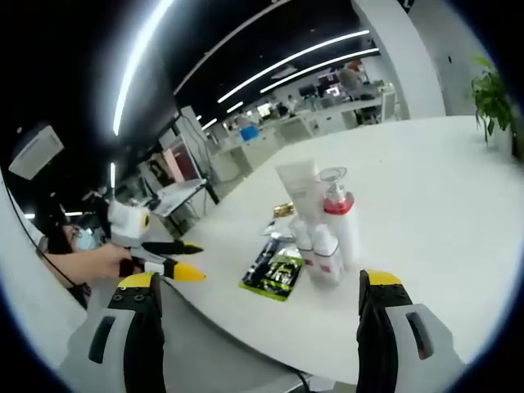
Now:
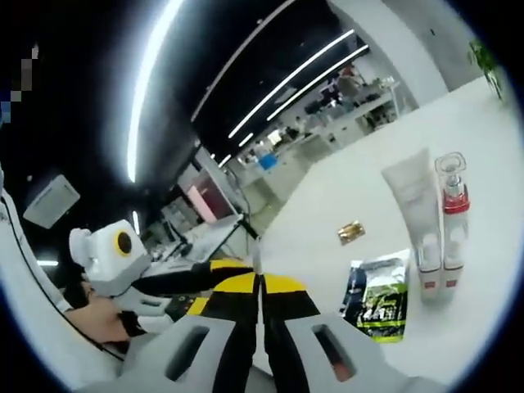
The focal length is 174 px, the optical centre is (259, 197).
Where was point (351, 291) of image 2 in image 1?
[264, 254]
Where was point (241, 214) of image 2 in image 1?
[204, 179]
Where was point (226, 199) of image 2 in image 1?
[194, 165]
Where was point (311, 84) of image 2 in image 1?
[312, 69]
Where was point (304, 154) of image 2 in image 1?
[283, 134]
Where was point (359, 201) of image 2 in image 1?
hidden
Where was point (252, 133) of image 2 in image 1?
[242, 102]
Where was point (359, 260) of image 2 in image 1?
[279, 233]
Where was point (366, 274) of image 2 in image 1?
[279, 245]
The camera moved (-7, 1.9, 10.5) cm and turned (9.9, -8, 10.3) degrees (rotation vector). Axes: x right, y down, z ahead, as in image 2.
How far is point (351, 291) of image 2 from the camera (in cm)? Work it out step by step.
In image 1: (264, 254)
Lens distortion: too large to triangulate
Estimated depth ≈ 23.7 cm
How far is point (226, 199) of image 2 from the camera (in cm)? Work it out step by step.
In image 1: (194, 165)
Lens distortion: small
With the camera's turn undone = (194, 165) rotated by (-9.9, 8, -10.3) degrees = (219, 205)
Parallax in x = 219 − 226 = -7 px, too small to triangulate
Estimated depth ≈ 67.8 cm
